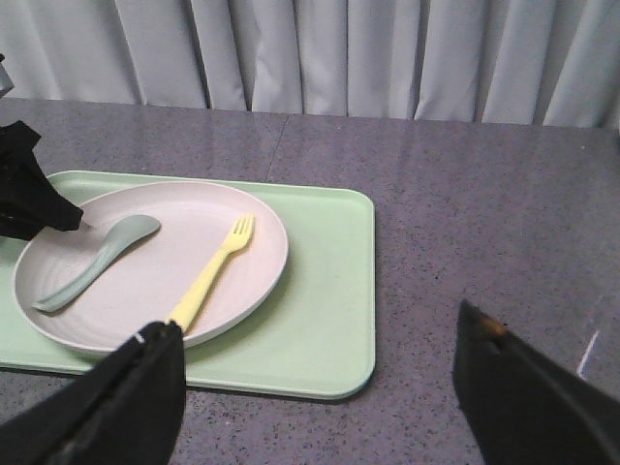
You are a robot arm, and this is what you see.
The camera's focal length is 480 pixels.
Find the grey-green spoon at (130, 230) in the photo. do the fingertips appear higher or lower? lower
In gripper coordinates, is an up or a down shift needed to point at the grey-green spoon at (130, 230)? down
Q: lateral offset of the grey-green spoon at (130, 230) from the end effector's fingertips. left: 17.5 cm
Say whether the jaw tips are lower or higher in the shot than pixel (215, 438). higher
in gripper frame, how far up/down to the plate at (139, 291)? down: 13.0 cm
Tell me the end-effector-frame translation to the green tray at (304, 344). left: 0.6 cm; down: 14.8 cm; forward: 21.5 cm
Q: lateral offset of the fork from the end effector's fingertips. left: 10.2 cm
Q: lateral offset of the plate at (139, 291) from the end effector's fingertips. left: 15.0 cm
